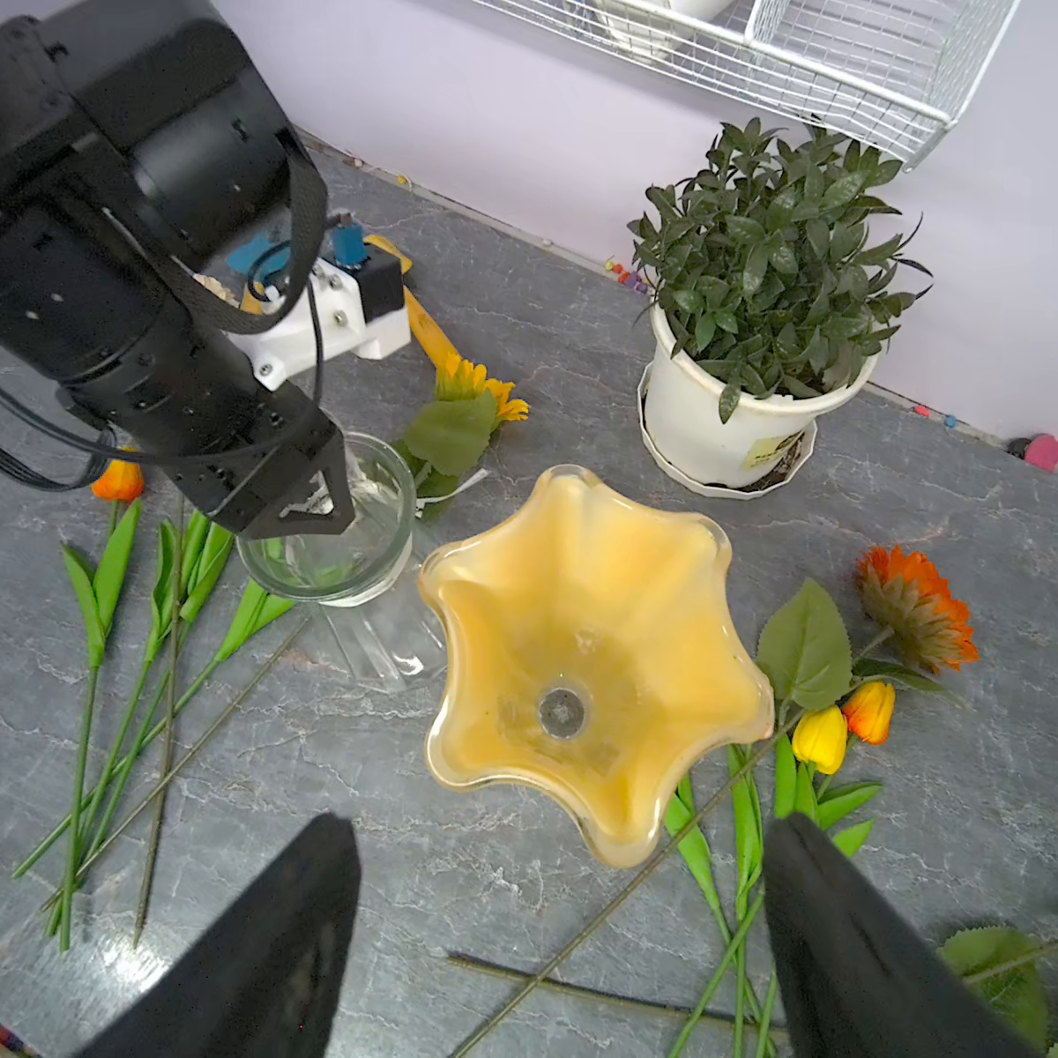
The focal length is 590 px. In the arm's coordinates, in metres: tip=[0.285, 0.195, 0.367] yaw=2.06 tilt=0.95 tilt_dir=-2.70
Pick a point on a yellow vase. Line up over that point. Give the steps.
Yellow vase: pixel (618, 567)
Where the gripper would land: (522, 850)
Offset right in the picture ≈ 0.040 m
Offset up in the picture ≈ 0.115 m
Picture right, in the arm's axes = (cos(yaw), sin(yaw)) = (cos(2.06), sin(2.06)) = (-0.470, 0.883)
Picture up, in the arm's axes = (-sin(yaw), cos(yaw)) = (-0.883, -0.470)
Move = offset right × picture right + offset up × picture up = 0.040 × (-0.470, 0.883) + 0.115 × (-0.883, -0.470) = (-0.120, -0.019) m
Target = tip + move = (0.285, 0.195) + (-0.120, -0.019) = (0.165, 0.176) m
Distance to move = √((-0.120)² + (-0.019)²) = 0.121 m
Lined up to begin with (within 0.02 m)? 0.121 ≥ 0.02, so no
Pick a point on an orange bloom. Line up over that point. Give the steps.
Orange bloom: pixel (906, 592)
Where the gripper would land: (522, 850)
Offset right in the picture ≈ 0.278 m
Offset up in the picture ≈ 0.161 m
Picture right, in the arm's axes = (cos(yaw), sin(yaw)) = (cos(2.06), sin(2.06)) = (-0.470, 0.883)
Picture up, in the arm's axes = (-sin(yaw), cos(yaw)) = (-0.883, -0.470)
Move = offset right × picture right + offset up × picture up = 0.278 × (-0.470, 0.883) + 0.161 × (-0.883, -0.470) = (-0.273, 0.170) m
Target = tip + move = (0.285, 0.195) + (-0.273, 0.170) = (0.012, 0.365) m
Distance to move = √((-0.273)² + 0.170²) = 0.322 m
Lined up to begin with (within 0.02 m)? 0.322 ≥ 0.02, so no
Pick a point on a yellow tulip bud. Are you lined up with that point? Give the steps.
Yellow tulip bud: pixel (818, 740)
Where the gripper would land: (522, 850)
Offset right in the picture ≈ 0.208 m
Offset up in the picture ≈ 0.067 m
Picture right, in the arm's axes = (cos(yaw), sin(yaw)) = (cos(2.06), sin(2.06)) = (-0.470, 0.883)
Picture up, in the arm's axes = (-sin(yaw), cos(yaw)) = (-0.883, -0.470)
Move = offset right × picture right + offset up × picture up = 0.208 × (-0.470, 0.883) + 0.067 × (-0.883, -0.470) = (-0.157, 0.152) m
Target = tip + move = (0.285, 0.195) + (-0.157, 0.152) = (0.128, 0.347) m
Distance to move = √((-0.157)² + 0.152²) = 0.219 m
Lined up (within 0.02 m)? 0.219 ≥ 0.02, so no
